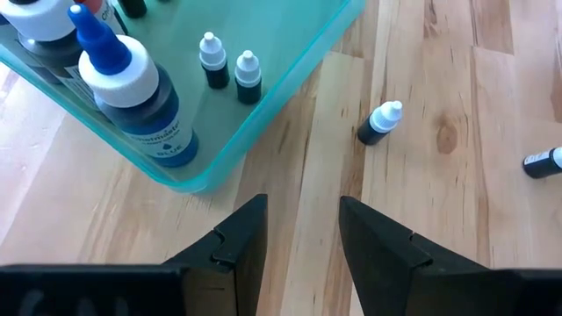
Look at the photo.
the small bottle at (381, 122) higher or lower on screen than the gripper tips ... higher
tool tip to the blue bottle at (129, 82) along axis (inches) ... 1.0
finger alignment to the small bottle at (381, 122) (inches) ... right by 2.2, up by 0.6
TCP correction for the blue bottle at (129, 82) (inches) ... left by 2.9, up by 1.8
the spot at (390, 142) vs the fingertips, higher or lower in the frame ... higher
